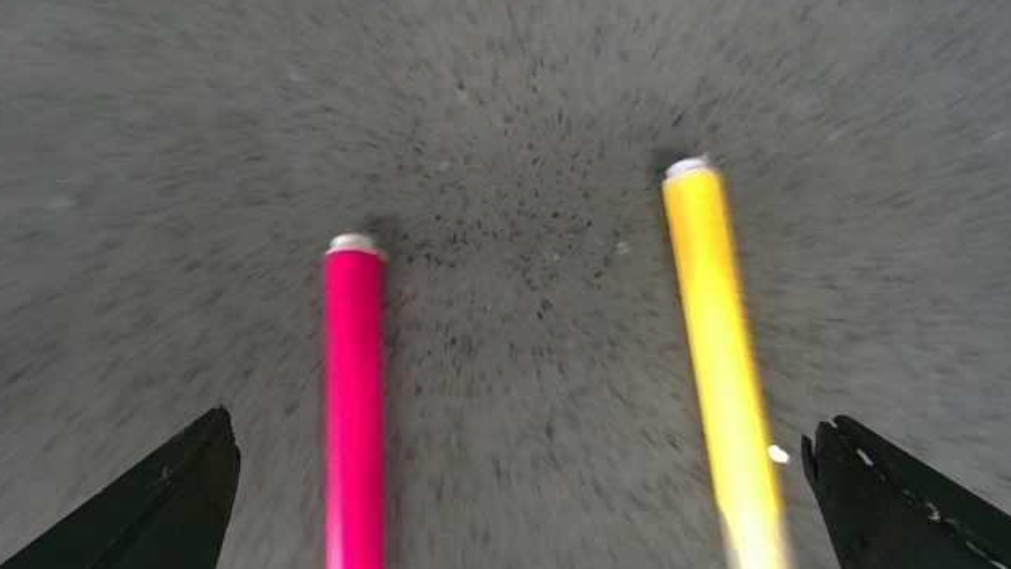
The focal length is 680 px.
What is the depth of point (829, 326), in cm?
19.3
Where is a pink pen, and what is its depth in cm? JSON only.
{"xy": [354, 430], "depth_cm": 18.8}
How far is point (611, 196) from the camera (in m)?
0.207
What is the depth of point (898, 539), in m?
0.081
